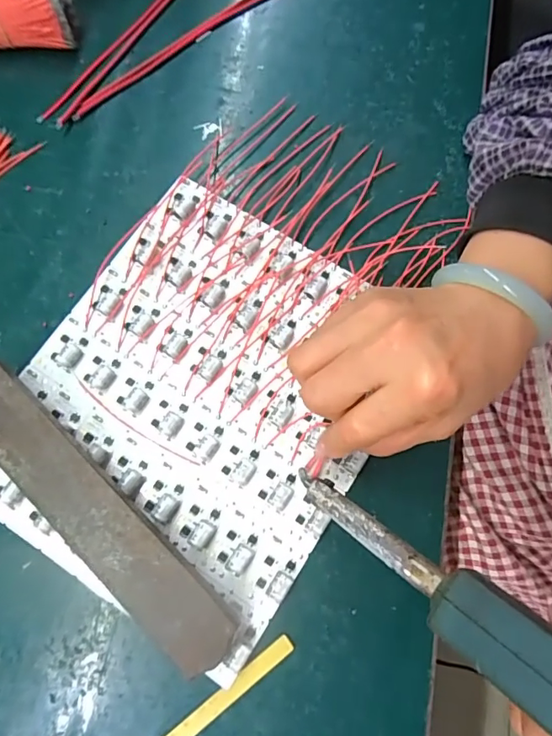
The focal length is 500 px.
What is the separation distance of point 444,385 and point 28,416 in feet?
0.715

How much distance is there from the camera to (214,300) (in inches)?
12.24

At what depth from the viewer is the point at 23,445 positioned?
10.58 inches

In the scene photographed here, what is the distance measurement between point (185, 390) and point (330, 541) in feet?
0.400

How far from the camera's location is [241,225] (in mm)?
332

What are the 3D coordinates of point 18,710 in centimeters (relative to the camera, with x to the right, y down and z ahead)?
(-13.5, 18.0, 26.0)

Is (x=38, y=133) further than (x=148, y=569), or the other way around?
(x=38, y=133)

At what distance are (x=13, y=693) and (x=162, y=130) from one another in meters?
0.358

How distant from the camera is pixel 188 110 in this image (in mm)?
358

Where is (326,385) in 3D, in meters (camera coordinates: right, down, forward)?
(0.023, 0.008, 0.231)

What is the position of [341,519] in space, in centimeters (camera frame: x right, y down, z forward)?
(3.1, 7.2, 23.4)

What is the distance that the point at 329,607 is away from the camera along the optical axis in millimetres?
269

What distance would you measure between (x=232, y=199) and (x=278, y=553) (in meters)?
0.228

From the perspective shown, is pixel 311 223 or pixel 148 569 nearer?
pixel 148 569

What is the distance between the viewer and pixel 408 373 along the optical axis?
0.212 m

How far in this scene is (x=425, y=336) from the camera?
217mm

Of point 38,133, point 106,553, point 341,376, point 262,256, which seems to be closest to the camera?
point 341,376

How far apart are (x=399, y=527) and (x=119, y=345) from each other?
0.201 m

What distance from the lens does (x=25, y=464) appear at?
26.7 cm

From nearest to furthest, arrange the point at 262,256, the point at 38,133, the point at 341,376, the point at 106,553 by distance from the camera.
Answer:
the point at 341,376 < the point at 106,553 < the point at 262,256 < the point at 38,133

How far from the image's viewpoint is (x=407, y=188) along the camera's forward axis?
1.107 feet

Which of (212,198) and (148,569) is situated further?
(212,198)

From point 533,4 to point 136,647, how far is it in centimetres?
78.8
